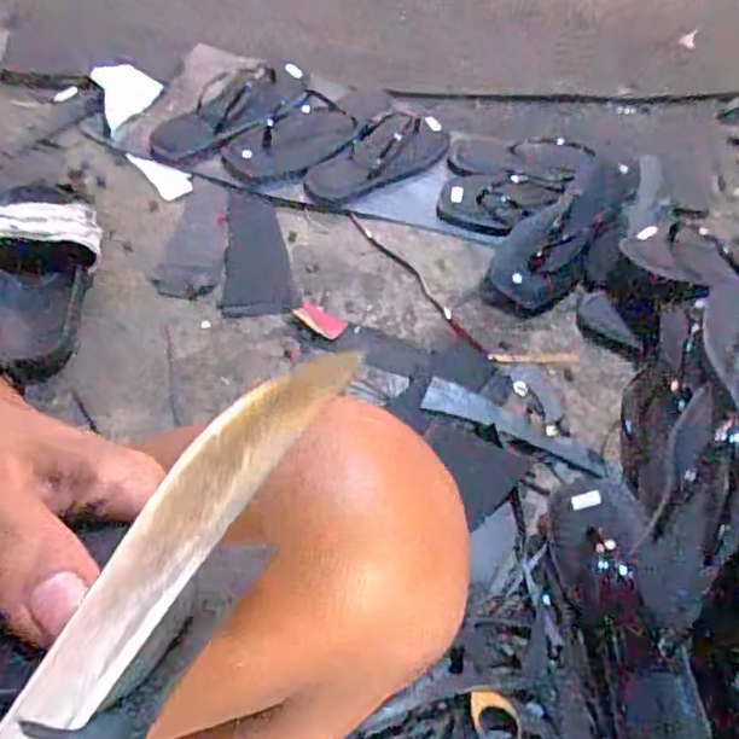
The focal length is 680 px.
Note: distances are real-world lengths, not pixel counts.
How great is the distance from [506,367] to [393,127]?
0.375 meters

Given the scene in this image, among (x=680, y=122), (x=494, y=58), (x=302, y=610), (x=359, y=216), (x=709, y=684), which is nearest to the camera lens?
(x=302, y=610)

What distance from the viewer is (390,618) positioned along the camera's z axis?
0.246 metres

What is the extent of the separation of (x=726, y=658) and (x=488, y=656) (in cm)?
18.1

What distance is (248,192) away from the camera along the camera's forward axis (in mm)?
863

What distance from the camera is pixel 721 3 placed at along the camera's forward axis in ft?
4.508

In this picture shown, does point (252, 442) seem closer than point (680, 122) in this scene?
Yes

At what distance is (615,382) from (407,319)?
0.243 m

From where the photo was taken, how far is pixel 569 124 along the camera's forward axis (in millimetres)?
948

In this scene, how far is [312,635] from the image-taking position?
234 millimetres

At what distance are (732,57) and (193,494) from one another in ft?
4.730

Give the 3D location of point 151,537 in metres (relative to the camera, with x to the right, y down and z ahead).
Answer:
(-0.050, 0.038, 0.155)

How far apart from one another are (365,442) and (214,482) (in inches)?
3.04

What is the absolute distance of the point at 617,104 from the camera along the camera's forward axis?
1048 millimetres

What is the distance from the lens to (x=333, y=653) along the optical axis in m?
0.243

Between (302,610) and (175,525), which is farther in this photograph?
(302,610)

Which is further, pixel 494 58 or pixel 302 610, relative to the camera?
pixel 494 58

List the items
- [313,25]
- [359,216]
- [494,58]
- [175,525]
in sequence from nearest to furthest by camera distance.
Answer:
[175,525] < [359,216] < [313,25] < [494,58]

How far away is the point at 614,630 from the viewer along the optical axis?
0.563m

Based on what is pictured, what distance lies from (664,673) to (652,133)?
0.799 m

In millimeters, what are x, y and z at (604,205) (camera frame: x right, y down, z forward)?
(293, -204, 850)

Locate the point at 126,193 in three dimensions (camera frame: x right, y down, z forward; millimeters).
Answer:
(-307, -221, 859)

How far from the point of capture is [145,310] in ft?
2.535
